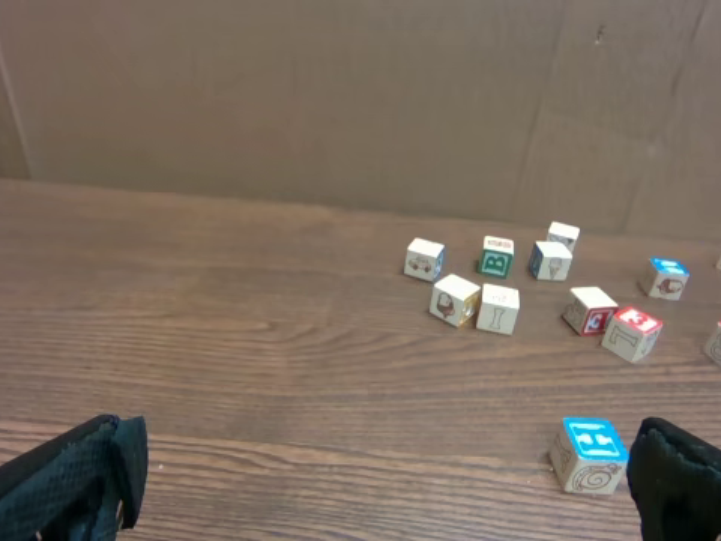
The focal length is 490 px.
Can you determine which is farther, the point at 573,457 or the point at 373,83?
the point at 373,83

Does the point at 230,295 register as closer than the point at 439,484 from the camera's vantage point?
No

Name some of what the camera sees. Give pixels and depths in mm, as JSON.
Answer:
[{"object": "blue-topped cube", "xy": [589, 450], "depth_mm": 276}, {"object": "brown cardboard wall", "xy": [337, 104], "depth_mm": 585}, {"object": "red-marked cube", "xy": [631, 331], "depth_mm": 389}]

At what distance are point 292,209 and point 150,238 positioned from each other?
171mm

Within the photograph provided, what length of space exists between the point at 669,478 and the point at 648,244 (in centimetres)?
60.8

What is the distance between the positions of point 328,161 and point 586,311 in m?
0.36

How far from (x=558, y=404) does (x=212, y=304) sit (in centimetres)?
29.0

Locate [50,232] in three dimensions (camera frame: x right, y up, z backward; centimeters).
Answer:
(-33.2, 4.1, -52.5)

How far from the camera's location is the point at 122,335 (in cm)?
38.2

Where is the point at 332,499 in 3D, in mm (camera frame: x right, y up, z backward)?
(-15, -127, -269)

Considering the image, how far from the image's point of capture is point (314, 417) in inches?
12.66

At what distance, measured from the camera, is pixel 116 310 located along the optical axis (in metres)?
0.41

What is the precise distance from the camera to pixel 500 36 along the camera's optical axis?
1.732 feet

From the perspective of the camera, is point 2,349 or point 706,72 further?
point 706,72

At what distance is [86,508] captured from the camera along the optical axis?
0.271ft

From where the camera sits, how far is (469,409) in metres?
0.33

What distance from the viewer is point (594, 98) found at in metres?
0.55

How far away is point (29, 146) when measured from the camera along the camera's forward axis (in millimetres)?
660
